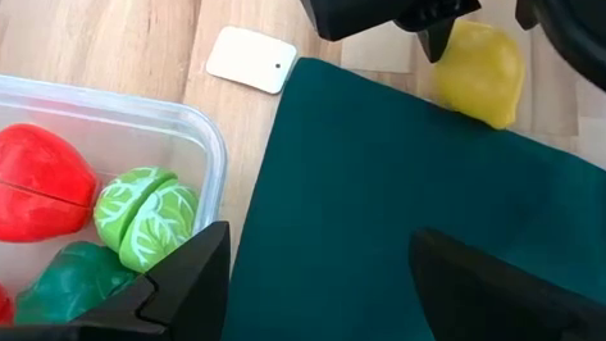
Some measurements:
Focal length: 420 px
The distance between the camera and pixel [286, 210] comes out to 9.1 in.
In this image, the depth of pixel [282, 244] is roughly 8.9 in.
When pixel [201, 260] and pixel [221, 155] are compared by camera distance, the farther is pixel [221, 155].
